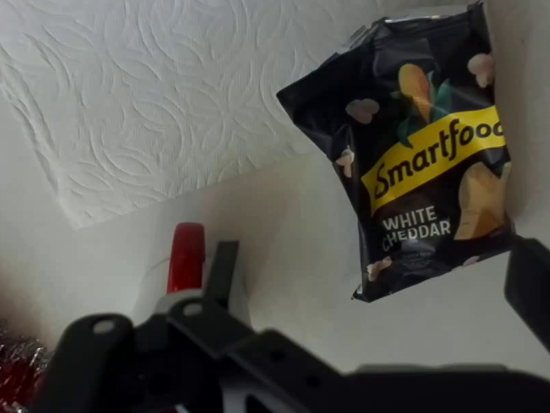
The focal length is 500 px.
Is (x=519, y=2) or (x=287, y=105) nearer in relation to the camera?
(x=287, y=105)

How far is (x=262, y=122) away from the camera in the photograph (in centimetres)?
30.3

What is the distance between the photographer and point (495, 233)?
0.958 ft

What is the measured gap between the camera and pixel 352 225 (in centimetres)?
33.6

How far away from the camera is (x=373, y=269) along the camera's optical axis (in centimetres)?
29.4

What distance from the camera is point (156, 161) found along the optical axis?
0.307 m

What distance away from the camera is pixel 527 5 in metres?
0.290

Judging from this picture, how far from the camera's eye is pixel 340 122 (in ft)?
0.860

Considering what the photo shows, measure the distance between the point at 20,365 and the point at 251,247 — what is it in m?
0.176

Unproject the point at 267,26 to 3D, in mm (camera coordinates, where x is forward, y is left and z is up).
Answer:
(282, 4, 102)

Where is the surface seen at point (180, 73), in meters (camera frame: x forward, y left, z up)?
(0.289, 0.055, 0.077)

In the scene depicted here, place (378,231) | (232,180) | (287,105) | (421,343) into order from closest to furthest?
(287,105), (378,231), (232,180), (421,343)

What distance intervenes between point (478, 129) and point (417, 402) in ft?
0.690

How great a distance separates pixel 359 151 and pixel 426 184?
45mm

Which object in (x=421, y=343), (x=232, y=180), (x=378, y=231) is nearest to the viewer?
(x=378, y=231)

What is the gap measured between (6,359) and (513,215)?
1.175ft

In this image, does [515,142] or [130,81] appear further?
[515,142]

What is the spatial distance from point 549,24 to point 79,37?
0.274 meters

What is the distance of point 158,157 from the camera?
12.03 inches

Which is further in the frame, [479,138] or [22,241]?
[22,241]

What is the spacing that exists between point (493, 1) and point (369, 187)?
135 millimetres

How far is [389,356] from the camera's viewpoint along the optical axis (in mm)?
382

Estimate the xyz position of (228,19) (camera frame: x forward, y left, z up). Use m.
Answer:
(0.279, 0.026, 0.105)
